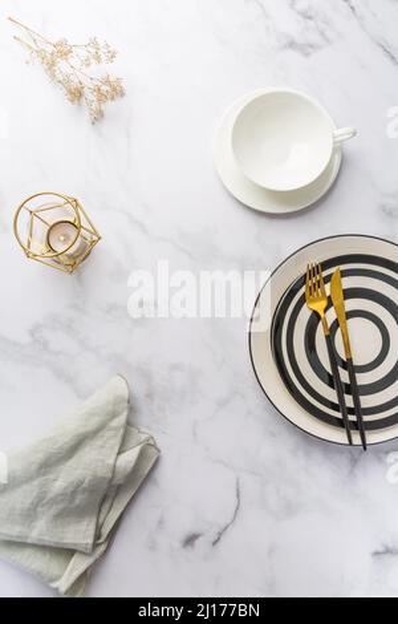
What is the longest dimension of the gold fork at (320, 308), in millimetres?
about 208 millimetres
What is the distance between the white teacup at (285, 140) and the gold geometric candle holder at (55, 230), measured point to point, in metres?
about 0.283 metres
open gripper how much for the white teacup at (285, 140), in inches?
about 4.5 inches
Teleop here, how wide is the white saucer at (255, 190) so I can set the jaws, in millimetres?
about 133 millimetres
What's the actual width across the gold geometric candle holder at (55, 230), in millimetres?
about 97 millimetres
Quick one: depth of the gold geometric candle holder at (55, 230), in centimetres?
about 115.4 centimetres
